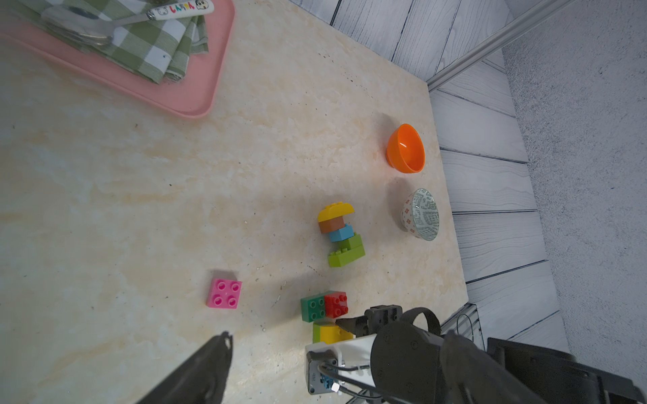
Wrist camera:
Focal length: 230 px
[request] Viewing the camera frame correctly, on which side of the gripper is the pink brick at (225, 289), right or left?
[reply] left
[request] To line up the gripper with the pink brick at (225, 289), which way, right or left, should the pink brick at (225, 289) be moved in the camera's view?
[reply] right
